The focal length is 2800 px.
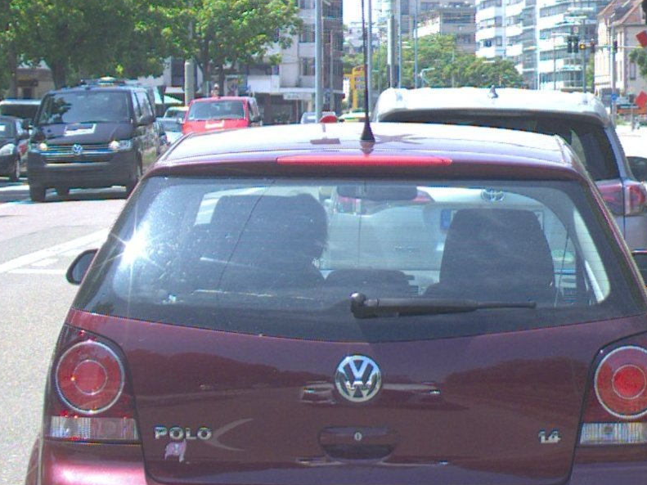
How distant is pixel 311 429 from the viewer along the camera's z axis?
6.26 meters

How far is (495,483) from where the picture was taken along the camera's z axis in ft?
20.6

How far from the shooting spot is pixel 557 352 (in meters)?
6.30

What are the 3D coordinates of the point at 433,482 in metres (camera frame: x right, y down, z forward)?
(0.25, 0.53, 6.28)

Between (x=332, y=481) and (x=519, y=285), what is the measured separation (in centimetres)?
73

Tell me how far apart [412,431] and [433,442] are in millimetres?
57

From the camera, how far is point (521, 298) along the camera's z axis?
6.65 metres

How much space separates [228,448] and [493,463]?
59cm

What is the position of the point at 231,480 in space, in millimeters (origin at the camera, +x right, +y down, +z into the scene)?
(-203, 528, 6306)

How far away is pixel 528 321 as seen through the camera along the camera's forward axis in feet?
24.4

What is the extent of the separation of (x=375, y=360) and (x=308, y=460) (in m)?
0.26

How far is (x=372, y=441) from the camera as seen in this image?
6.24 metres

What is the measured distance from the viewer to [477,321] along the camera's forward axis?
6.31 metres

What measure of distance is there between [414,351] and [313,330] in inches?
9.8

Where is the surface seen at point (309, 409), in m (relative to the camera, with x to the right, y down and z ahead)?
(-0.03, 0.37, 6.30)

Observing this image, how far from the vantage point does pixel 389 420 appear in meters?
6.25

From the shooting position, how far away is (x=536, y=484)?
6301 millimetres
